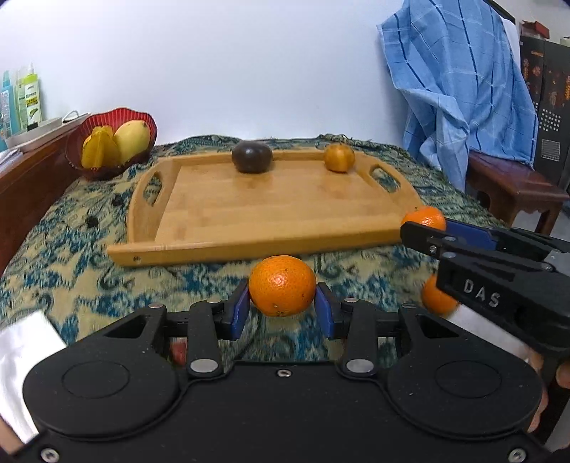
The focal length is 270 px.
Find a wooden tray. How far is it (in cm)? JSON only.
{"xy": [210, 213], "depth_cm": 31.5}
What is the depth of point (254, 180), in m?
0.394
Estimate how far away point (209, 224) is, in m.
0.295
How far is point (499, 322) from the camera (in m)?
0.076
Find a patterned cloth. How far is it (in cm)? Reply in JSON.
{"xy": [62, 274], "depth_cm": 22.2}
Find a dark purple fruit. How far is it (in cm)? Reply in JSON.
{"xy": [250, 156], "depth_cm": 39.4}
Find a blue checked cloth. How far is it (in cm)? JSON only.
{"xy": [452, 64], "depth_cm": 53.4}
